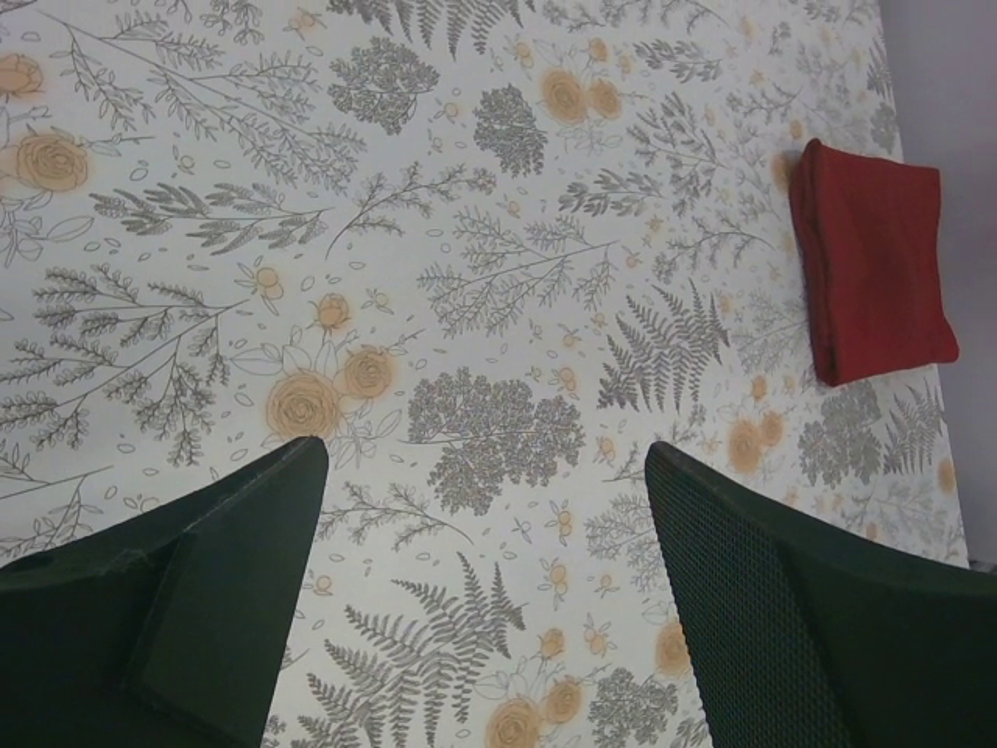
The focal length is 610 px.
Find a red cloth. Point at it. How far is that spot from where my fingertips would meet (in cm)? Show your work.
Where the fingertips would meet: at (480, 453), depth ≈ 14.9 cm
Red cloth: at (866, 214), depth ≈ 59.8 cm
Ahead = object depth - fingertip depth = 59.8 - 14.9 = 44.9 cm
Right of the fingertips ≈ 37.8 cm
Down from the fingertips ≈ -18.2 cm
Total distance = √(ahead² + right² + down²) = √(44.9² + 37.8² + (-18.2)²) = 61.4 cm
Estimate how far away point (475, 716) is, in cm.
36.3
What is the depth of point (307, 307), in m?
0.330
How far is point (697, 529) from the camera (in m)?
0.113
